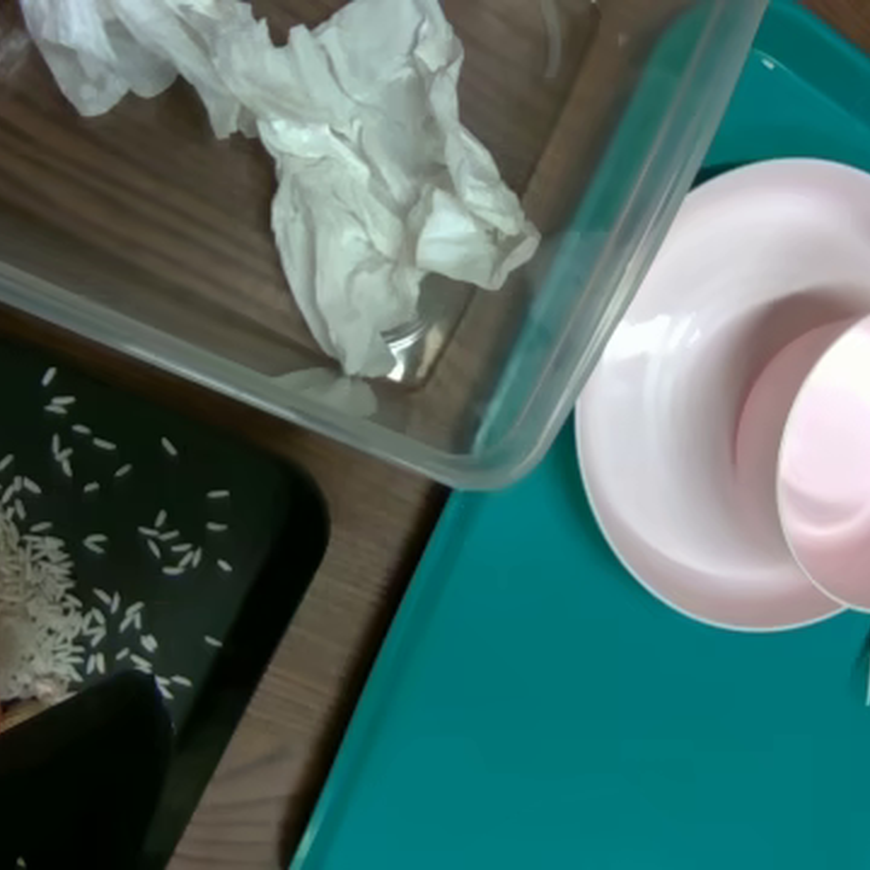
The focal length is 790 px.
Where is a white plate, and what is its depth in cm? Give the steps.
Pixel: (801, 245)
Opposite edges: (666, 604), (850, 170)
Size in pixels = sqrt((850 - 666)^2 + (604 - 170)^2) = 471 px
Real size ≈ 18.6 cm
Depth = focal length * real size / size in pixels = 790 * 18.6 / 471 = 31.2 cm
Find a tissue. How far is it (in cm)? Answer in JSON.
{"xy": [399, 209], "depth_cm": 25.8}
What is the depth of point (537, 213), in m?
0.288
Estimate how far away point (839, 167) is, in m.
0.304
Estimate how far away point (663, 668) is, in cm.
33.5
